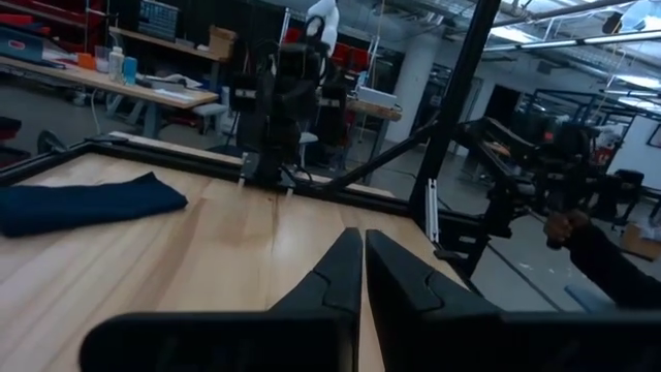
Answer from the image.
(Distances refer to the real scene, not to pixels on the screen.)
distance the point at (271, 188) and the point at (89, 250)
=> 399 millimetres
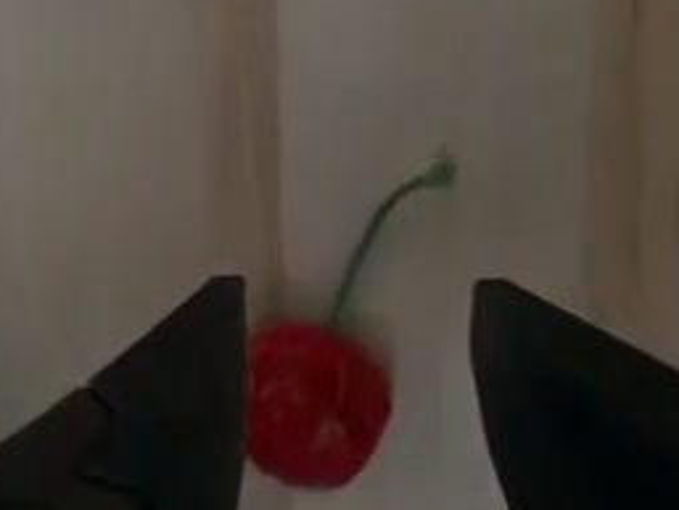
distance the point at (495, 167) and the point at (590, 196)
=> 15 millimetres
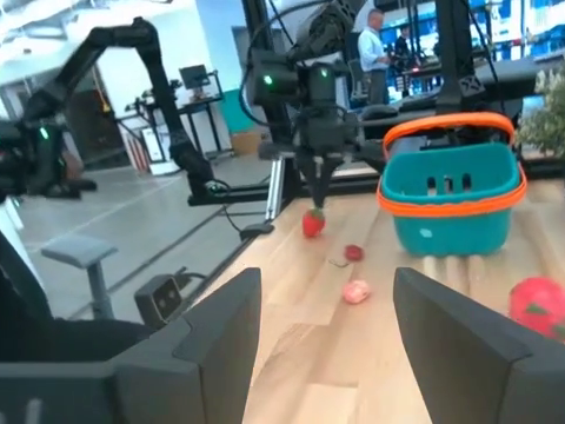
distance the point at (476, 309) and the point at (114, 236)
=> 3612 millimetres
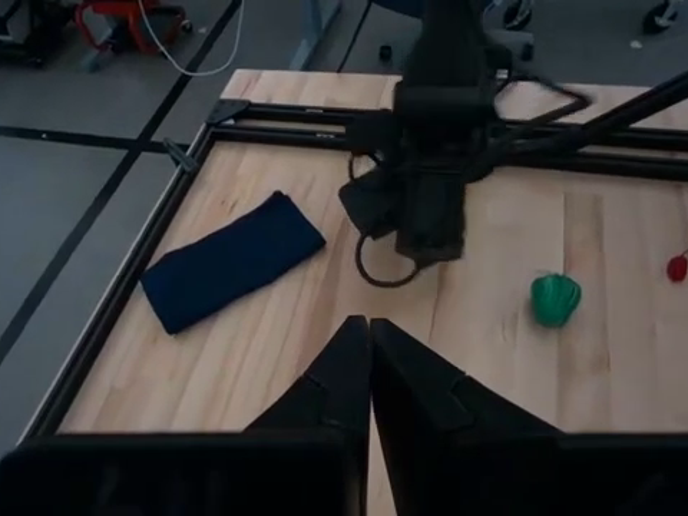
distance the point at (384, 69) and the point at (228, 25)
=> 1064 millimetres
